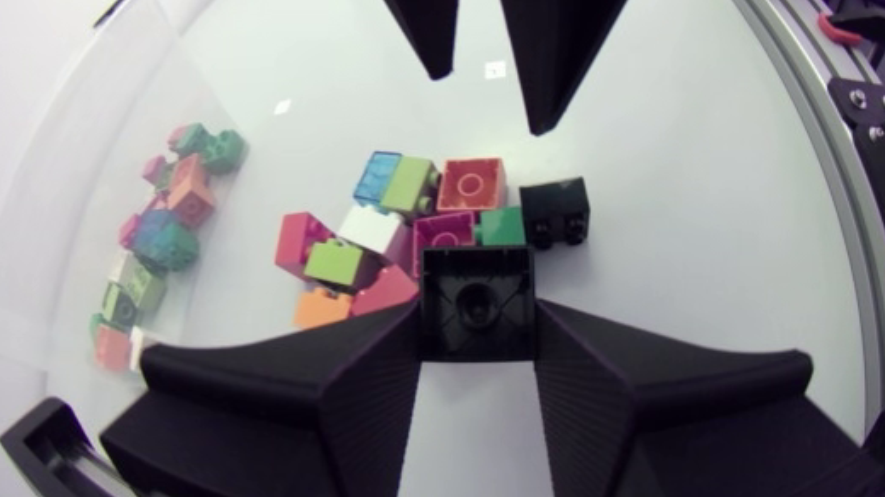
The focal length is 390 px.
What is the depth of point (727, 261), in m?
0.171
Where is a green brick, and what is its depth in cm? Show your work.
Location: (501, 228)
Edges: (479, 226), (523, 226)
Size in pixels = 523 - 479 = 44 px
Physical size ≈ 2.0 cm
Distance from the camera = focal length * physical size / size in pixels = 390 * 2.0 / 44 = 17.7 cm
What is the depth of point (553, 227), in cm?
18.0
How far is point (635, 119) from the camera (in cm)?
22.4
